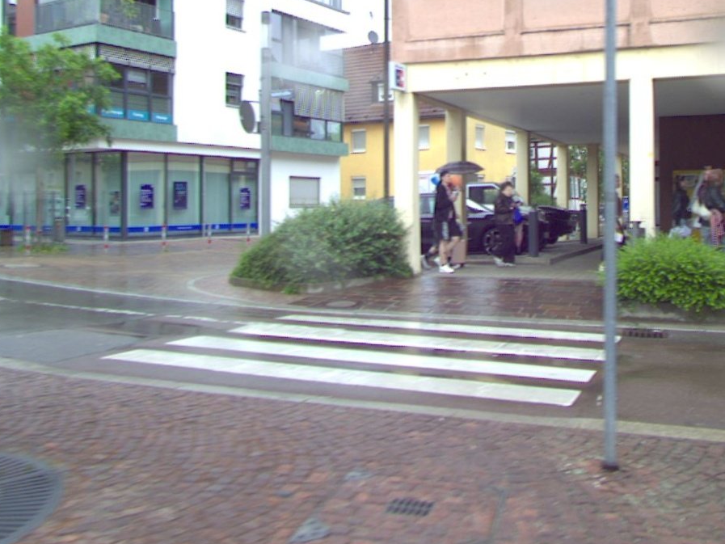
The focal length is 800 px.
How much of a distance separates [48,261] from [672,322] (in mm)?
15372

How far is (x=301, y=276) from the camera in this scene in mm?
12392

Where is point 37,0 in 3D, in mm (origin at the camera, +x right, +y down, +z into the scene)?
(-11330, -9117, 27836)

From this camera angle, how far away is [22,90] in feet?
82.4

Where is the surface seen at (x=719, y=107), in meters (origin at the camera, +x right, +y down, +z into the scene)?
(7.45, -3.29, 16.12)

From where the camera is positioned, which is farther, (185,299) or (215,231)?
(215,231)

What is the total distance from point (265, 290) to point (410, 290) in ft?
8.27

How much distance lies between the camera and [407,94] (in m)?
13.5

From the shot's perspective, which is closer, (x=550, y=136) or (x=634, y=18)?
(x=634, y=18)

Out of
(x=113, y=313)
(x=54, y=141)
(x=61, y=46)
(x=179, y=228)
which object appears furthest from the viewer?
(x=179, y=228)

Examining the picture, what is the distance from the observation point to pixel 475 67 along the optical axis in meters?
12.9

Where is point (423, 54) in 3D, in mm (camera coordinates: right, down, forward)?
(1022, -3523, 13231)

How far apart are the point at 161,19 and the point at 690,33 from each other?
21.5m

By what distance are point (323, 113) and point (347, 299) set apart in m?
25.4

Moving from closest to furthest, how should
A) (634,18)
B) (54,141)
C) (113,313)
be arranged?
(113,313)
(634,18)
(54,141)

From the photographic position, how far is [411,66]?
1340 centimetres

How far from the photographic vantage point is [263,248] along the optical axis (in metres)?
13.1

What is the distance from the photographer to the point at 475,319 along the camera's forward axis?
9924 mm

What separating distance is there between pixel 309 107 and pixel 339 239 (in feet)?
77.1

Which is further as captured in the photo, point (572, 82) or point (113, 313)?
point (572, 82)

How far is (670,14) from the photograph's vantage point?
11535 mm

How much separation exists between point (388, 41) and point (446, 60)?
3.85 feet

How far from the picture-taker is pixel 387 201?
1361 centimetres
